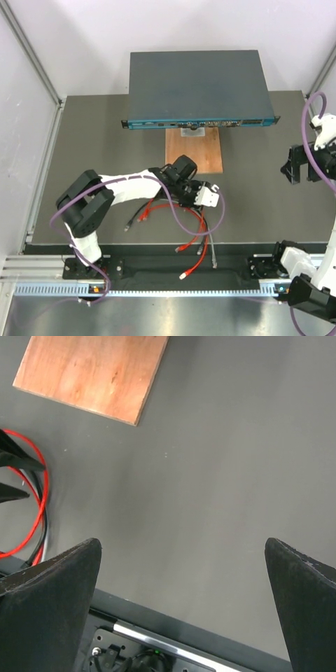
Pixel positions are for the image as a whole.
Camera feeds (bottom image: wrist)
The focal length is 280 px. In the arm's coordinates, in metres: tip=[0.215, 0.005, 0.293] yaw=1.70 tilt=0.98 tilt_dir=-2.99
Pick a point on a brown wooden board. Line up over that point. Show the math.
Brown wooden board: pixel (92, 374)
Where the gripper would land: (192, 537)
Gap right in the picture ~ -0.166 m
Gap up in the picture ~ 0.269 m
Picture right, in the arm's axes = (cos(yaw), sin(yaw)) = (cos(1.70), sin(1.70)) = (-0.129, 0.992)
Picture up, in the arm's axes = (-sin(yaw), cos(yaw)) = (-0.992, -0.129)
Move = gap right * picture right + gap up * picture up = -0.166 * (-0.129, 0.992) + 0.269 * (-0.992, -0.129) = (-0.245, -0.199) m
Goal = tip + move = (0.215, 0.005) + (-0.245, -0.199) = (-0.030, -0.194) m
Distance to move = sqrt((-0.245)**2 + (-0.199)**2) = 0.316 m
Lined up before the move (within 0.02 m)? 0.316 >= 0.02, so no
